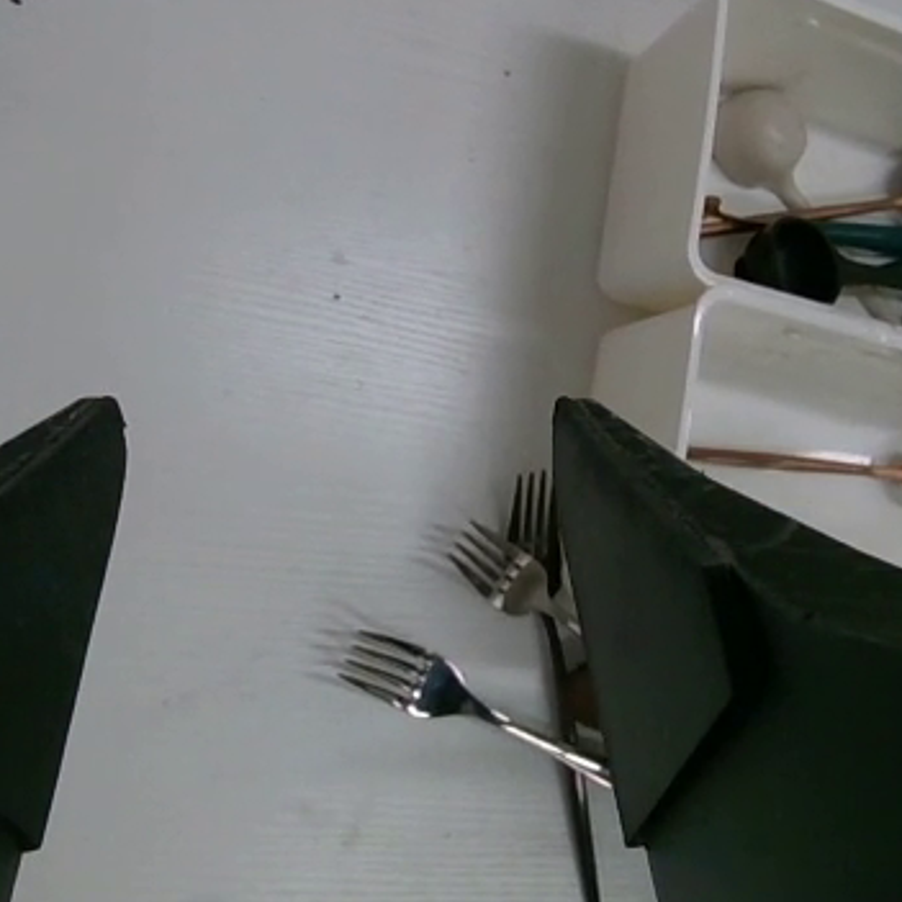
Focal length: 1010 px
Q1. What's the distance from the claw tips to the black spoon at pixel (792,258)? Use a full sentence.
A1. Measured at the fingertips, my distance to the black spoon at pixel (792,258) is 39.1 centimetres.

